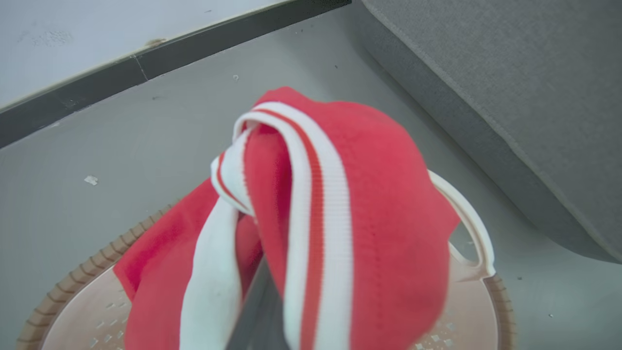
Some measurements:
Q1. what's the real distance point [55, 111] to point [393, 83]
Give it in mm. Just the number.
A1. 516

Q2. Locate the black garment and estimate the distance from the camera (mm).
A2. Black garment not found

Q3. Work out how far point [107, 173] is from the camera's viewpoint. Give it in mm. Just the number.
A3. 281

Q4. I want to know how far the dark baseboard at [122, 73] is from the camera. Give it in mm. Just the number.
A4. 324

